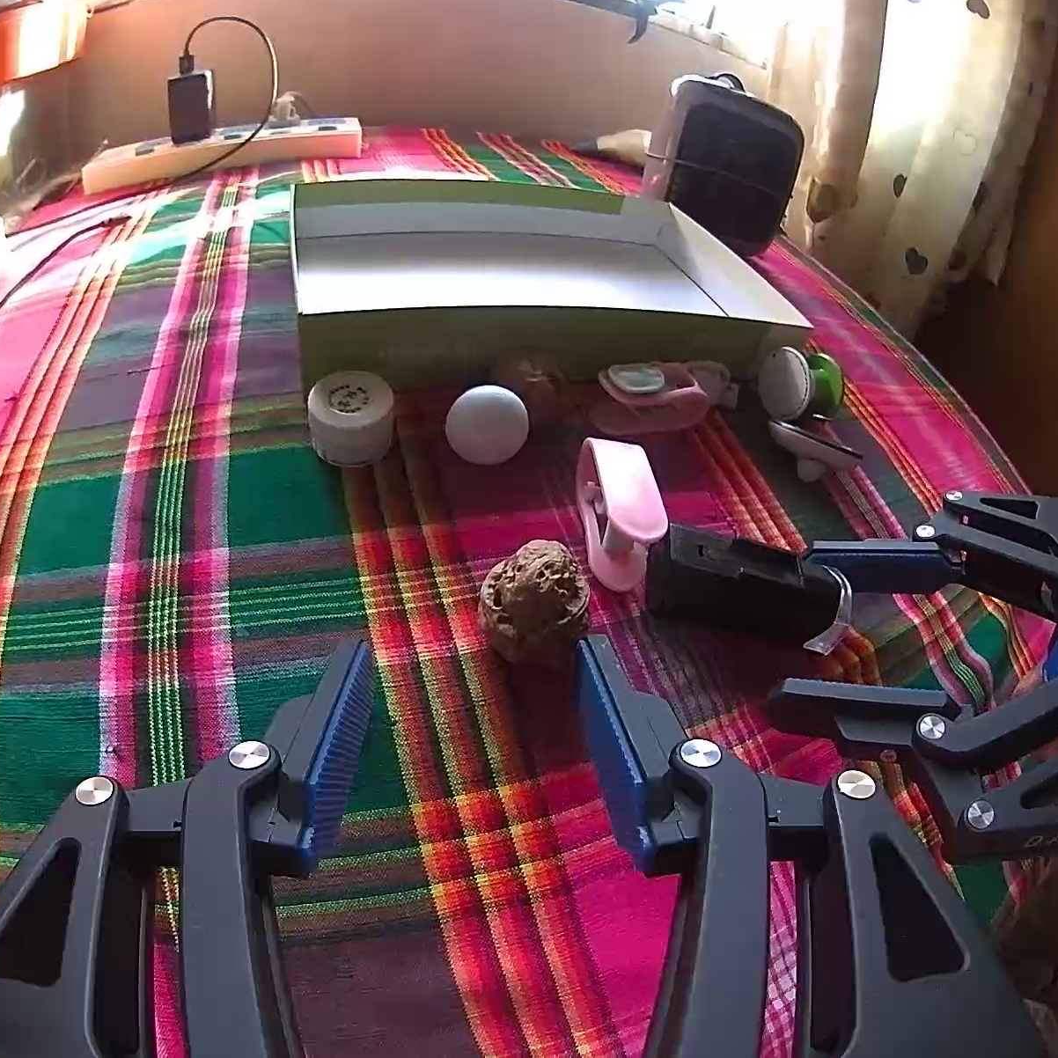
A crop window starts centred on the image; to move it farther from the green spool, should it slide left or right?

left

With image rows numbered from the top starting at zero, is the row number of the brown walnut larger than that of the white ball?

yes

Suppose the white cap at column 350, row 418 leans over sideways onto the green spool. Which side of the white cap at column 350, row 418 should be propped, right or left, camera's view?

right

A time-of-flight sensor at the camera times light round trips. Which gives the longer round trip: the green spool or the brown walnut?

the green spool

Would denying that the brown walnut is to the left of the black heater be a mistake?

yes

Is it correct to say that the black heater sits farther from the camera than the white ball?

yes

